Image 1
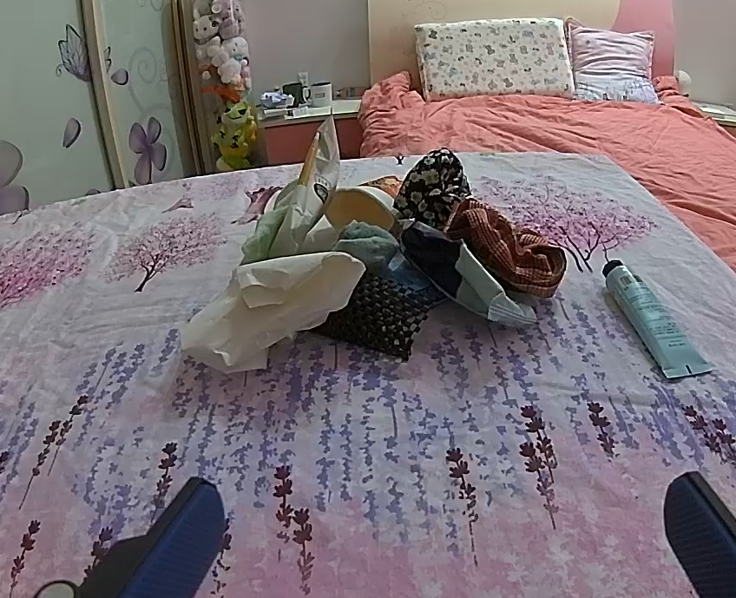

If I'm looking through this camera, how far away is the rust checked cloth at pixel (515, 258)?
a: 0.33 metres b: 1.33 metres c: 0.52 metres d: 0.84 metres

a

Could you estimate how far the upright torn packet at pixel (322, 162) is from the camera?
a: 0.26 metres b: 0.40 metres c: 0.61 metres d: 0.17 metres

b

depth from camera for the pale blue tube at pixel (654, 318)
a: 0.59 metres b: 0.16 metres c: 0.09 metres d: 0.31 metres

d

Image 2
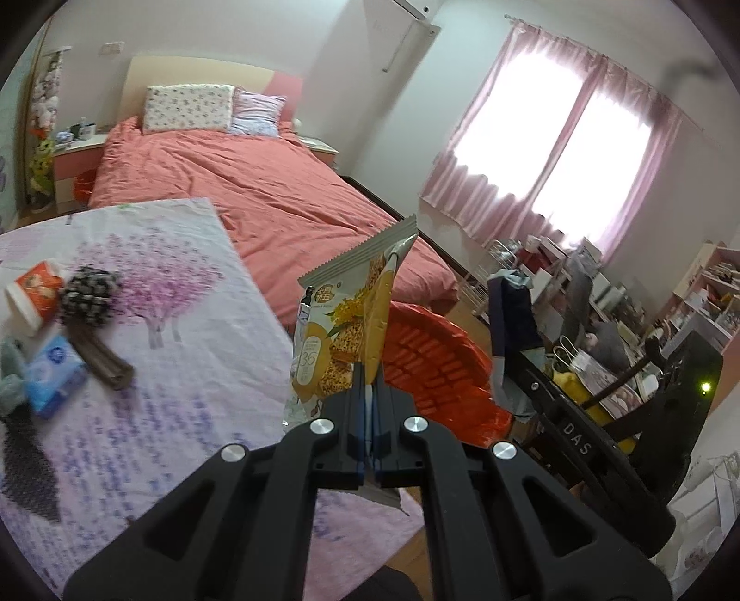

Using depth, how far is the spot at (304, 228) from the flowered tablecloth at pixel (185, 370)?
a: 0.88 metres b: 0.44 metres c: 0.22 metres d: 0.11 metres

a

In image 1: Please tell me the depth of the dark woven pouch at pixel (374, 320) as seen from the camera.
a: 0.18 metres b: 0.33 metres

b

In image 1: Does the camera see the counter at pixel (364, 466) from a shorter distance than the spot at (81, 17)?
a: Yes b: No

a

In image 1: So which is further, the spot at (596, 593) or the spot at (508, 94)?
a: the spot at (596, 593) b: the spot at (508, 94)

b

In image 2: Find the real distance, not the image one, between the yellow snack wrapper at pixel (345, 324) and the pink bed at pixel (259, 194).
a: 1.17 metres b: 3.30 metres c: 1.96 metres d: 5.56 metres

a

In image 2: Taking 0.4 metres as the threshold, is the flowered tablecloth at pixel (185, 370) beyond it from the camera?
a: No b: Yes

a

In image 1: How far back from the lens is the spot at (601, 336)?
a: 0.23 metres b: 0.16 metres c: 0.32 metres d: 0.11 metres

c

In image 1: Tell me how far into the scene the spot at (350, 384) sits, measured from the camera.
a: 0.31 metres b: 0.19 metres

a

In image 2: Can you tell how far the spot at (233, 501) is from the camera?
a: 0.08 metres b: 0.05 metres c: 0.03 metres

b

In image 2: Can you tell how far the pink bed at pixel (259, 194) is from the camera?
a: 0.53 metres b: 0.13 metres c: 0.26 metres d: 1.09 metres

d

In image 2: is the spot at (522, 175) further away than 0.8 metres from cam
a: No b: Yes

b

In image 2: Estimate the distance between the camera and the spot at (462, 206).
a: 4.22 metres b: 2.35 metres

b

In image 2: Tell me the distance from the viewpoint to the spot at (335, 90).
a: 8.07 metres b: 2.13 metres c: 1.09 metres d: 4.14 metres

b

